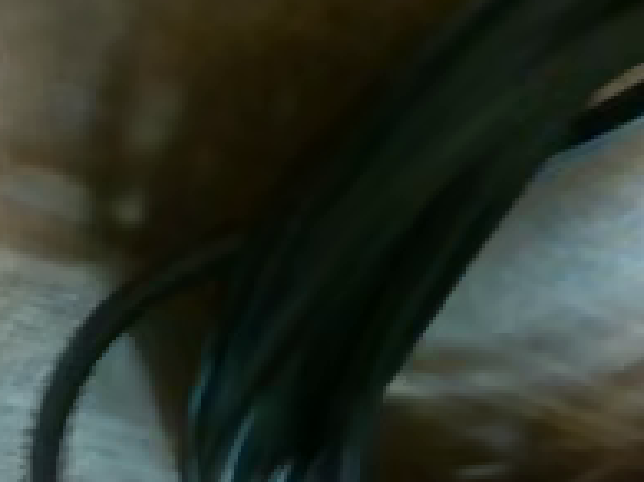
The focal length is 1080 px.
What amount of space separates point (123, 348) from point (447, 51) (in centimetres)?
4.5

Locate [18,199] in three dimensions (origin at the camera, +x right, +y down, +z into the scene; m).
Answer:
(-0.029, -0.004, 0.099)

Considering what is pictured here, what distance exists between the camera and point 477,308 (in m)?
0.131

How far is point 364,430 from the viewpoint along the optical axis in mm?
110

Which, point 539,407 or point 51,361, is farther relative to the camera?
point 539,407

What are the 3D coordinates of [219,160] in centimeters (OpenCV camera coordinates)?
(-1.0, -0.8, 10.6)

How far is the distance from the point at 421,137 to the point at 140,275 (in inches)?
1.26

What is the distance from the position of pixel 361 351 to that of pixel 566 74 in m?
0.031

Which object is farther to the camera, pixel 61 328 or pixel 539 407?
pixel 539 407

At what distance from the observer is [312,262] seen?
0.100m

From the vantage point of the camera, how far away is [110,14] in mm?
93

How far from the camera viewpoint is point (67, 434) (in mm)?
116

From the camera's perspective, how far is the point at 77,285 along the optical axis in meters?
0.106

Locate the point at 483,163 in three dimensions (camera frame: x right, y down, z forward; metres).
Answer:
(0.014, -0.007, 0.099)

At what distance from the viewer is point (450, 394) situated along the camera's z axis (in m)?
0.138

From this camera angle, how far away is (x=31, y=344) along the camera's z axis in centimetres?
10.8

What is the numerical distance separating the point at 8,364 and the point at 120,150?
27 mm

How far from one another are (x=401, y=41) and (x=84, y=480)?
0.196 feet

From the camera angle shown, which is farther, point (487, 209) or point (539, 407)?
point (539, 407)

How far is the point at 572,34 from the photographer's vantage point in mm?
96
